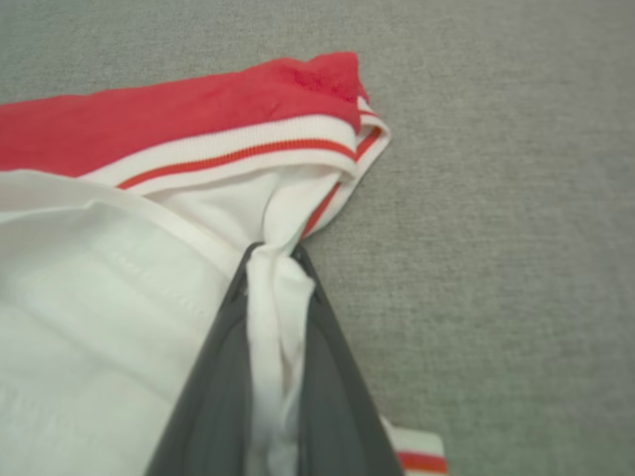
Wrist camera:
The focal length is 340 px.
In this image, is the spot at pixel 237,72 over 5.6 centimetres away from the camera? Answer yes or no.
yes

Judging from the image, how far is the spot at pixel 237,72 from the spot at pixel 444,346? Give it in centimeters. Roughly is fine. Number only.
12

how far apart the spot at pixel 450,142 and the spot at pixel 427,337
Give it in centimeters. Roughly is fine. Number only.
7

